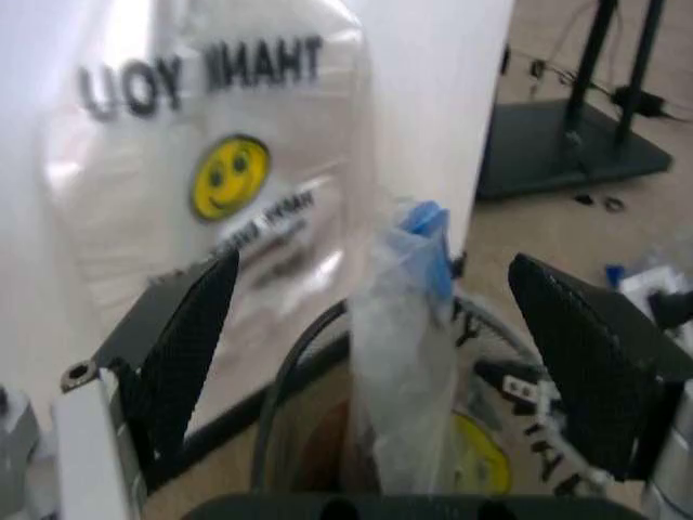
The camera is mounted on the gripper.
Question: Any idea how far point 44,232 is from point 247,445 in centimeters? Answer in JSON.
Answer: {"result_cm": 38}

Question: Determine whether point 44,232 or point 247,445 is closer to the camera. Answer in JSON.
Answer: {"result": "point 44,232"}

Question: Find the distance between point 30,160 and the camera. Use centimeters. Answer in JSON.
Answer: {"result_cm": 30}

